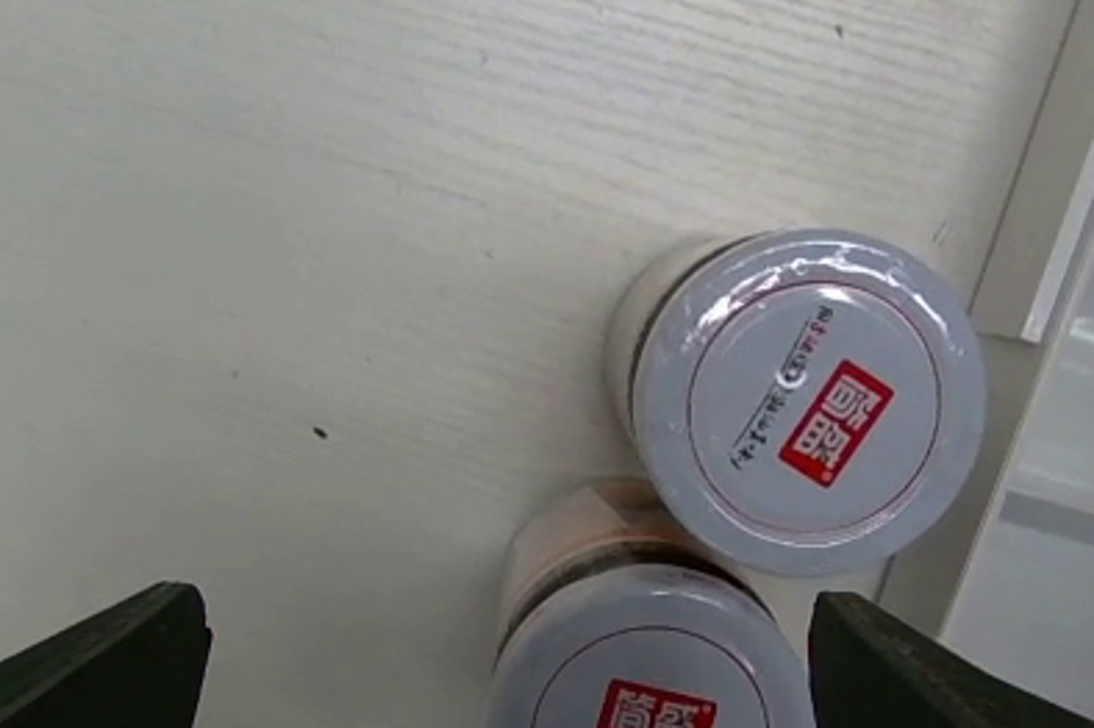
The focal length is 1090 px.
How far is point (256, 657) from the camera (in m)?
0.30
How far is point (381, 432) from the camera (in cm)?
28.6
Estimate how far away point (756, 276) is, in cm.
18.5
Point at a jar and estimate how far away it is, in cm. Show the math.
Location: (798, 382)
Endpoints: (636, 445), (980, 359)
Apparent span = sqrt((980 - 636)^2 + (445 - 359)^2) = 355 px
Physical span ≈ 6.2 cm
Distance = focal length * physical span / apparent span = 1090 * 6.2 / 355 = 19.0 cm
